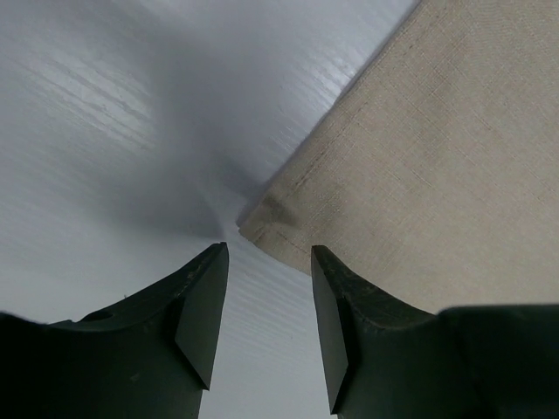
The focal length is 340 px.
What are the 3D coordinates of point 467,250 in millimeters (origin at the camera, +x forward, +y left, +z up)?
(188, -103, -20)

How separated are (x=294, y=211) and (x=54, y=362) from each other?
0.389 feet

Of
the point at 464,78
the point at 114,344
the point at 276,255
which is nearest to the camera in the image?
the point at 114,344

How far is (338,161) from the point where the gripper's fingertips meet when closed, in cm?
4.9

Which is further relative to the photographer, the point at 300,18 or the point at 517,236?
the point at 517,236

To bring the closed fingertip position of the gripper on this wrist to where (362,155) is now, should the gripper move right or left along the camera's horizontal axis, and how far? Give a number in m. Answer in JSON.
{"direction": "right", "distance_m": 0.041}

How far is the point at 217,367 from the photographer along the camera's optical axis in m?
0.20

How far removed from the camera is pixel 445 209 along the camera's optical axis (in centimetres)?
17.1

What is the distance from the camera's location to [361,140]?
0.473 ft

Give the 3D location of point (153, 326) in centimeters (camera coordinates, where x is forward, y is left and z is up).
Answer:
(6.9, 2.6, -2.3)

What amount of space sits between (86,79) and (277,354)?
0.17m

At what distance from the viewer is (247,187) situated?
14.5 cm

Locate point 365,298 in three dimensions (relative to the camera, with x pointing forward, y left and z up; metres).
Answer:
(0.085, -0.021, -0.021)

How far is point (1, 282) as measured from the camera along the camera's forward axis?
14.6 centimetres

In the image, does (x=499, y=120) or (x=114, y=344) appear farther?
(x=499, y=120)

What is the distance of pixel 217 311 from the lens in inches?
5.25

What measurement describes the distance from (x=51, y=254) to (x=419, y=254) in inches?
6.93

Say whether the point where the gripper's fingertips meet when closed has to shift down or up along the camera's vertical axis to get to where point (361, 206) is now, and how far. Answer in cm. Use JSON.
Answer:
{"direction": "up", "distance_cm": 2.0}

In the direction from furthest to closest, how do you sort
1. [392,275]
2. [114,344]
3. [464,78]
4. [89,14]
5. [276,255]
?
[392,275] > [276,255] > [464,78] > [89,14] > [114,344]

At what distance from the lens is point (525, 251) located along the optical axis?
7.76 inches

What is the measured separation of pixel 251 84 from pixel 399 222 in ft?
0.32

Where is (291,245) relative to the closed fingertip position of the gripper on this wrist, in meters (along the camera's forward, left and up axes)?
(0.015, -0.010, 0.001)

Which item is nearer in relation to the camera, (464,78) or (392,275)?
(464,78)

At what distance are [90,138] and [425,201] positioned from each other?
5.82 inches

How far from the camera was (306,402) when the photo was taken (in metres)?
0.23

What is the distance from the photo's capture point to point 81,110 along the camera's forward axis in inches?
4.68

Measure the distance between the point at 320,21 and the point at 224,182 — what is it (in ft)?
0.23
